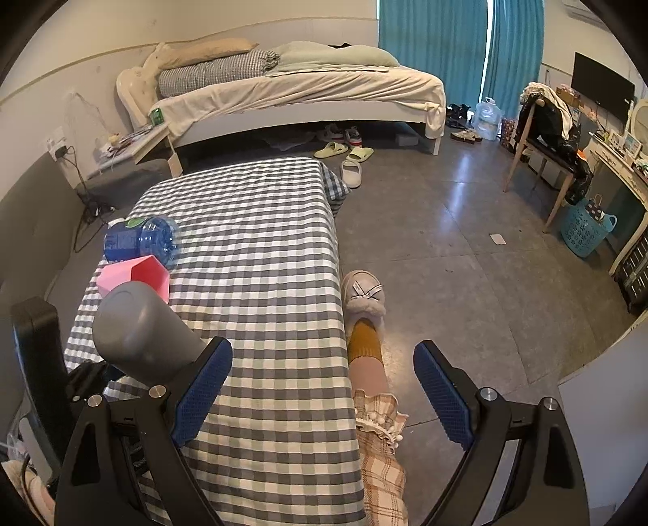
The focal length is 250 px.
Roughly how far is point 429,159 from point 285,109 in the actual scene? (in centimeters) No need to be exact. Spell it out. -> One hundred three centimetres
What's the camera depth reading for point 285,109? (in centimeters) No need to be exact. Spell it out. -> One hundred twenty-seven centimetres
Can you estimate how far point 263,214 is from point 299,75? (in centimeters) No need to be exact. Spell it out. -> One hundred thirty-five centimetres
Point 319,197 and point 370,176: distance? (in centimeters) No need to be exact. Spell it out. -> One hundred eleven centimetres
